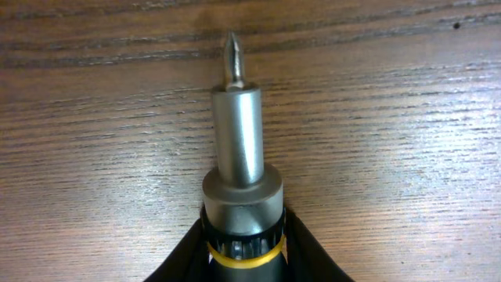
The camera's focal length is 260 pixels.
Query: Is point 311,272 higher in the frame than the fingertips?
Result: No.
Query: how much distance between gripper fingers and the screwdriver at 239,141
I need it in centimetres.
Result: 4.5 cm.
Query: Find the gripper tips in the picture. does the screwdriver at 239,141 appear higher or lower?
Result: Higher.
